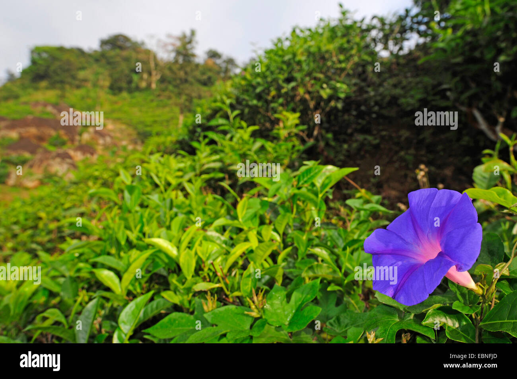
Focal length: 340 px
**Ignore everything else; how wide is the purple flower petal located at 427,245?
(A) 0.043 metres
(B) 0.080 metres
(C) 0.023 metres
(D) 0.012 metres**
(B)

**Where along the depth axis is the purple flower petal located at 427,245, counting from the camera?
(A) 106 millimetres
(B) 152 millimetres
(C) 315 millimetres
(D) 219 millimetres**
(D)

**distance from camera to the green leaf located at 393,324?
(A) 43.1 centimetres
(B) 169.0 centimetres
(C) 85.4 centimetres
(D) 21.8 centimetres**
(D)

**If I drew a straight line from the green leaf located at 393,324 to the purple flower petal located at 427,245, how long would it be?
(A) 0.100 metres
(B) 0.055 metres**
(B)

